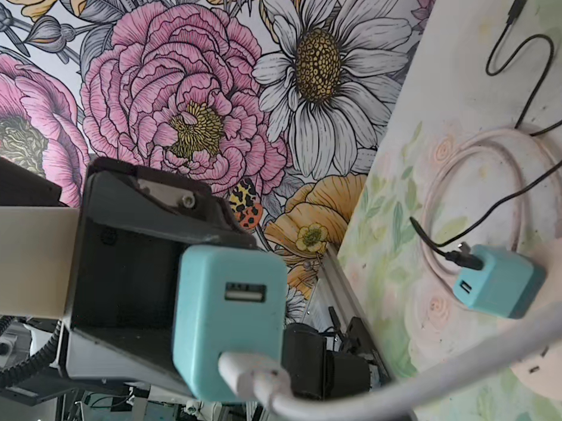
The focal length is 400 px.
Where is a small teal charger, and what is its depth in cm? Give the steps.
Pixel: (496, 288)
Endpoints: (466, 266), (533, 300)
Apparent span = √((533 − 466)² + (300 − 266)²) = 75 px
True span ≈ 5.4 cm
Depth = focal length × true span / apparent span = 400 × 5.4 / 75 = 28.8 cm
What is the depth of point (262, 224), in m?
0.765
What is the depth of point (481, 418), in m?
0.341
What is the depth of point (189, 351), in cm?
11.3
